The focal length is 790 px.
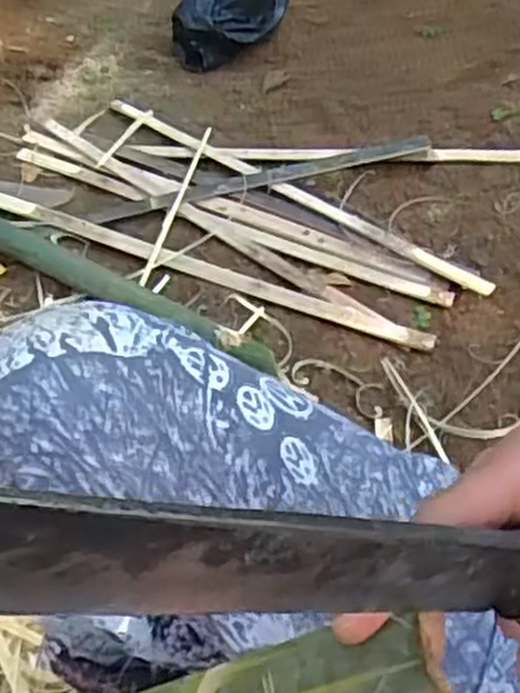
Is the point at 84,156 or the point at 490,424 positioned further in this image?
the point at 84,156

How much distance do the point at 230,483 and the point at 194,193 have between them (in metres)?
0.789

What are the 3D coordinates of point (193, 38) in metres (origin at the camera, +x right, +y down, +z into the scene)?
(-0.116, -0.532, 1.304)

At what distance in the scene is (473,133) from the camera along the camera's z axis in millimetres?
1188

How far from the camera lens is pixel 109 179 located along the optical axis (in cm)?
115.7

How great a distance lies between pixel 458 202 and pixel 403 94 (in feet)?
0.891

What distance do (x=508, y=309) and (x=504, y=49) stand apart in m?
0.606

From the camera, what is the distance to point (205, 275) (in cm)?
103.5

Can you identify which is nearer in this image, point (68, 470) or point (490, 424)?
point (68, 470)

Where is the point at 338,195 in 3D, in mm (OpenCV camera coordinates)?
(115, -221, 1136)

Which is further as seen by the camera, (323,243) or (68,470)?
(323,243)

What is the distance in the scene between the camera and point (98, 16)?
58.96 inches

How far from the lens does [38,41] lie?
1.450 metres

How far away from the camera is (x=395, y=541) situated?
0.229 meters

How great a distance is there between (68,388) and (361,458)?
0.516 feet

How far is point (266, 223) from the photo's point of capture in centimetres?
108.1

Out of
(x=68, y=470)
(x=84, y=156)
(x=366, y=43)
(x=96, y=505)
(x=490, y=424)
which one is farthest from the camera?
(x=366, y=43)

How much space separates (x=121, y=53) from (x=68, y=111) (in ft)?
0.663

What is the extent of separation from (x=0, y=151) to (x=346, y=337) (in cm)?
64.8

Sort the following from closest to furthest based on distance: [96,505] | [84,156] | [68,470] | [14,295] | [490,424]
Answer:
[96,505]
[68,470]
[490,424]
[14,295]
[84,156]

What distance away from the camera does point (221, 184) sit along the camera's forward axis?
3.696ft

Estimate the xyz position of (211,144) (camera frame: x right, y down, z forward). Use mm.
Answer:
(-75, -312, 1189)

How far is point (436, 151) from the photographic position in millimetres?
1121
